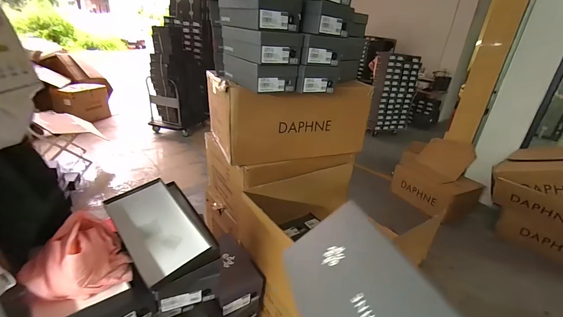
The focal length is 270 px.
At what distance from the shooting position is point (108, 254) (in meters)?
0.633

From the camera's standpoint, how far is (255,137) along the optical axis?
1108 mm

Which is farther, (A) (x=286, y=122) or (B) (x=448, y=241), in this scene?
(B) (x=448, y=241)

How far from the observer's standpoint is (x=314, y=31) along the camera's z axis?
2.928ft

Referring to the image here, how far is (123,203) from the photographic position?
0.791 m

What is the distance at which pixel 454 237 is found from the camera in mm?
2210

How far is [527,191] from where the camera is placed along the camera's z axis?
1.948 m

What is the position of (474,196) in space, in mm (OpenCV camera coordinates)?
(1688, 330, 2311)

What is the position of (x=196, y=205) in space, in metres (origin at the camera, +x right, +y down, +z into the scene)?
(-0.837, 0.456, 2.696)

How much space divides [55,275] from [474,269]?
8.116ft

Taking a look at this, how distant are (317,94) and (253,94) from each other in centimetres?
27.3

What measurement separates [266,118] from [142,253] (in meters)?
0.636

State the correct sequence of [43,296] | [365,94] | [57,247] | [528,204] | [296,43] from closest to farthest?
[43,296] < [57,247] < [296,43] < [365,94] < [528,204]

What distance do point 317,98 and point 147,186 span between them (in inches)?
27.94

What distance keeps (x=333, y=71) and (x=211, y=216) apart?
108.1cm

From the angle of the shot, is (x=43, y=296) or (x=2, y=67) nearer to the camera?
(x=2, y=67)

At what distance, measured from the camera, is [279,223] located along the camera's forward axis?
3.943 feet

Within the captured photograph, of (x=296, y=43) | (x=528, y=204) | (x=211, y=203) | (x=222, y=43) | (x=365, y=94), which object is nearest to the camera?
(x=296, y=43)

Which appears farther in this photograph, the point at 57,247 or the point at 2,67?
the point at 57,247

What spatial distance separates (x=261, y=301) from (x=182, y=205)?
493mm

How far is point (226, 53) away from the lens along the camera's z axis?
1.096 meters

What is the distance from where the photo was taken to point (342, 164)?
1.380 metres

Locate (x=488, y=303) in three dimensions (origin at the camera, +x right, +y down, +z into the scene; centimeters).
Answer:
(145.7, 101.2, 184.0)
